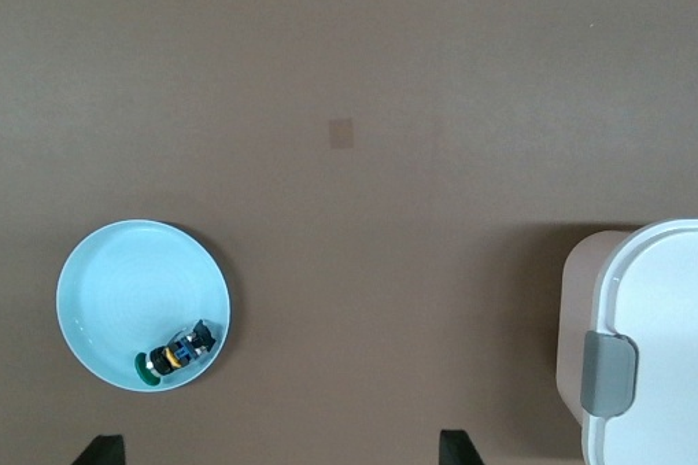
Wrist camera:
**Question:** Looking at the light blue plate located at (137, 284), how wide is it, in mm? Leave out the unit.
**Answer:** 185

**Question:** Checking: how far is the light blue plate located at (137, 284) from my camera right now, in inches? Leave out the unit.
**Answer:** 22

